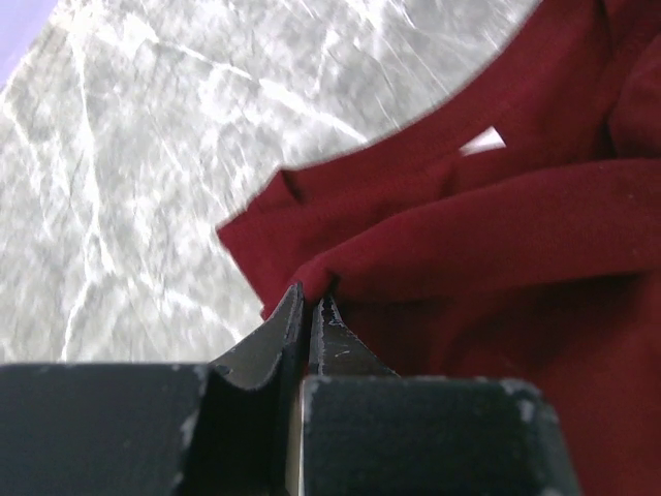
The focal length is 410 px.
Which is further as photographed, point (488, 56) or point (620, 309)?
point (488, 56)

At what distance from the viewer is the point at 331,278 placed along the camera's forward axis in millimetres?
148

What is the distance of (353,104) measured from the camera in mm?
208

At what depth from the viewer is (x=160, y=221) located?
0.770 feet

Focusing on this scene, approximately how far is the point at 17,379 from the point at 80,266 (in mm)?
250

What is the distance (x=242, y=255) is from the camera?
0.690ft

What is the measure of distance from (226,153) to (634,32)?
199mm

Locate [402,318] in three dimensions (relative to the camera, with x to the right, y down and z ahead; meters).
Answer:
(0.032, 0.030, 0.176)

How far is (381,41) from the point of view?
8.15 inches

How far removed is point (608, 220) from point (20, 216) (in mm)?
330

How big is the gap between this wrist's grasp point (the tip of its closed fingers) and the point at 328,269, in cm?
1.2

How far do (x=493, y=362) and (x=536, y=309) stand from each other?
0.028m

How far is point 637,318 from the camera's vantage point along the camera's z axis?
15.2 cm

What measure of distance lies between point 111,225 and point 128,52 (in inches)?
4.34

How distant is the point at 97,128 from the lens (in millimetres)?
254

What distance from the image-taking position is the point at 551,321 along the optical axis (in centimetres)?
16.4

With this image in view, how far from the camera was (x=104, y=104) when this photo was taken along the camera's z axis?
0.254m

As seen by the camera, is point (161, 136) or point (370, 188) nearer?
point (370, 188)

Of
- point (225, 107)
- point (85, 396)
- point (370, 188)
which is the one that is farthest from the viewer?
point (225, 107)

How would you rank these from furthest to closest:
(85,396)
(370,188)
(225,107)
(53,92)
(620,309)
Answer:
(53,92), (225,107), (370,188), (620,309), (85,396)

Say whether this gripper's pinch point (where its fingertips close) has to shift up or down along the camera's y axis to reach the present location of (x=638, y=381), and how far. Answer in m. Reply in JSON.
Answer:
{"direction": "down", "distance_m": 0.031}

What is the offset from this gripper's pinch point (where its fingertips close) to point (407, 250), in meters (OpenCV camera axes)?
(0.035, -0.018, 0.002)

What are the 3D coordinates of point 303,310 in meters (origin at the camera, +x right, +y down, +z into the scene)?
(-0.008, 0.018, 0.119)

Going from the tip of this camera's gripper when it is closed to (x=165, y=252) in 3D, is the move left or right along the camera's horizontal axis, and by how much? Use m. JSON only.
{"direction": "left", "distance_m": 0.088}

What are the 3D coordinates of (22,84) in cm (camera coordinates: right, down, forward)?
(-21.1, -11.4, 27.5)

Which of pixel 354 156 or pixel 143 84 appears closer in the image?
pixel 354 156

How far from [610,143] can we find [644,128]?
0.012m
